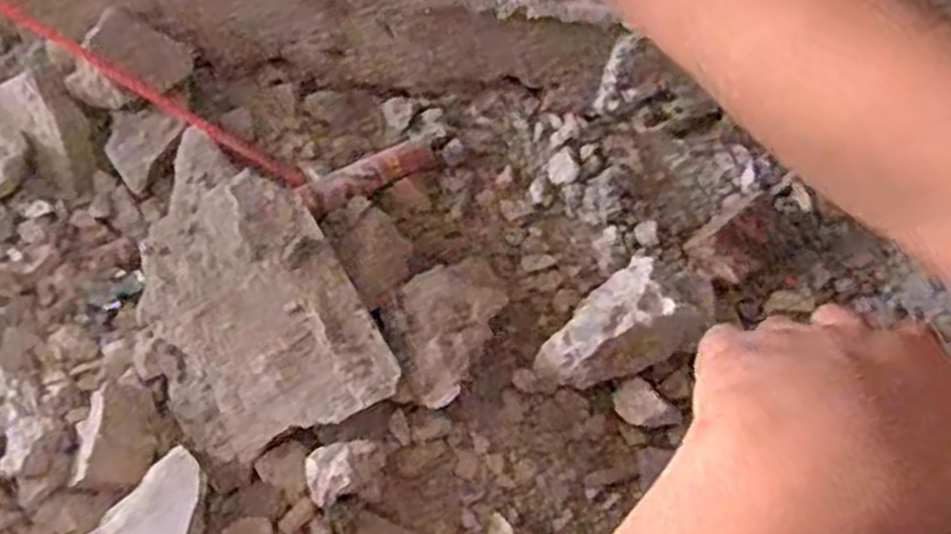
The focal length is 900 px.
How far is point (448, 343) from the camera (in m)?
0.639
